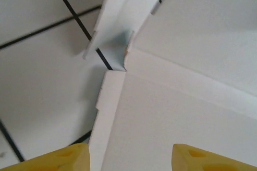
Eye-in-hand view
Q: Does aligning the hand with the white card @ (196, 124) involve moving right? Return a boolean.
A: true
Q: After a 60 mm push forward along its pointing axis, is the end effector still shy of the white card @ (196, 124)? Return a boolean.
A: true
